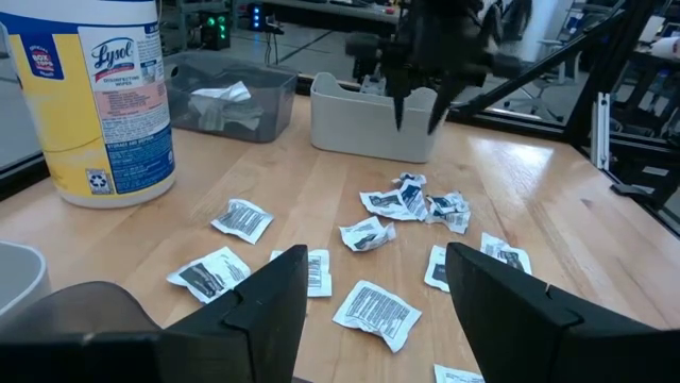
How far apart sideways are the gripper tips and the light grey bin located at (x=24, y=265), and in what direction?
A) right by 0.165 meters
B) left by 0.165 meters
Answer: B
Should the hand be moved left or right to match up with the small white packet located at (x=244, y=222)?
A) right
B) left
Answer: B
Along the tool's pointing axis, how far past the tip is the light grey bin located at (x=24, y=265)?
A) 0.098 meters
B) 0.023 meters
C) 0.047 meters
D) 0.204 meters
Answer: C
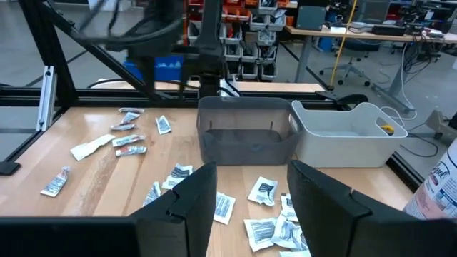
How far apart sideways are the gripper tips and the light grey bin located at (x=345, y=142), and in what direction?
A) right by 0.199 meters
B) left by 0.199 meters
Answer: A
Should the hand be moved left or right to match up with the small white packet located at (x=262, y=192)?
A) right
B) left
Answer: A
Along the tool's pointing axis, how far past the tip is the light grey bin located at (x=345, y=142)?
A) 0.148 meters
B) 0.288 meters
Answer: B
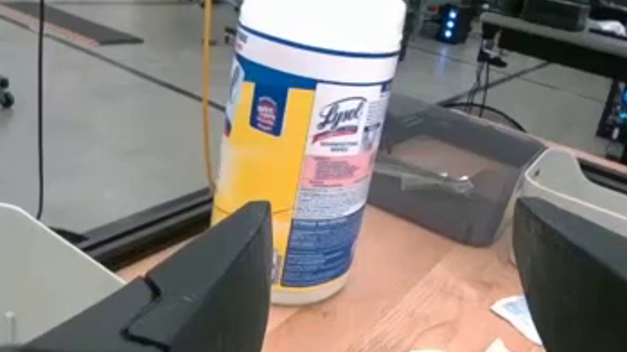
How far apart sideways are the gripper tips and the small white packet located at (x=503, y=309), and in what direction?
A) left by 0.115 meters
B) right by 0.115 meters
Answer: B
Along the tool's pointing axis, how far past the tip is the small white packet located at (x=503, y=309)?
A) 0.265 meters
B) 0.396 meters
C) 0.591 meters
Answer: A
